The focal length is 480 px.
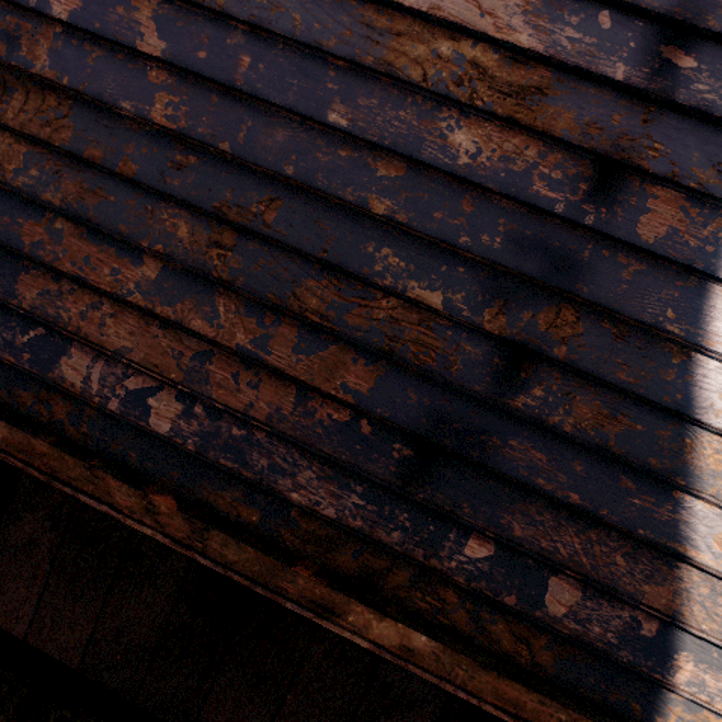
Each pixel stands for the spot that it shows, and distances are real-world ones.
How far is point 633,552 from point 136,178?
85.1 inches

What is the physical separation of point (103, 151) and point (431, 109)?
1.18 metres

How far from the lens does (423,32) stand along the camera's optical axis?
1537 millimetres

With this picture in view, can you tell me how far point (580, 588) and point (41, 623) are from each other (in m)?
2.24

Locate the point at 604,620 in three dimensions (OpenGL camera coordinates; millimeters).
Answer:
(823, -878, -1768)

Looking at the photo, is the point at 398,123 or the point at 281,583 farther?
the point at 281,583

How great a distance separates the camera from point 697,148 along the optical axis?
4.99 feet

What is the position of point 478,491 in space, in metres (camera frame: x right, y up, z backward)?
(0.40, -0.45, -1.74)

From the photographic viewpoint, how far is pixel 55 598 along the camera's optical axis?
2.10 m

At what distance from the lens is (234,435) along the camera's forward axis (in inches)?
70.8

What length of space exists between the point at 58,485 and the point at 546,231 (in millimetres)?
1968

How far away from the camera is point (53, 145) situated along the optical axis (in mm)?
1681

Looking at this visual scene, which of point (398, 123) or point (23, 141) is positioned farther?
point (23, 141)

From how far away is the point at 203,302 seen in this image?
1731 mm

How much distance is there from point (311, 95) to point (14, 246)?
1.27m

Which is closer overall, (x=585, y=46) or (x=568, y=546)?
(x=585, y=46)

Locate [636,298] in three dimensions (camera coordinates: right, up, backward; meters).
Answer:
(0.87, 0.20, -1.60)

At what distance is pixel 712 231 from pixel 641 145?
34 centimetres

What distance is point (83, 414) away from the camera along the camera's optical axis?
1846 mm

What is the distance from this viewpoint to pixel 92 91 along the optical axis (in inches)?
64.6

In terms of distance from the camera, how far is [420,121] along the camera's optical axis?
157cm
